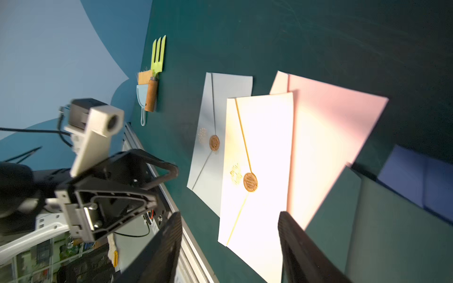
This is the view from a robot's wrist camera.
If the cream envelope at (258, 133) drifted to the left in the image, would it gain clearance from the pink envelope at (337, 114)?
[A] yes
[B] no
[A]
In a swap of the pink envelope at (337, 114) and the cream envelope at (258, 133), is the cream envelope at (258, 133)'s trip across the image toward the right or left?
[A] left
[B] right
[B]
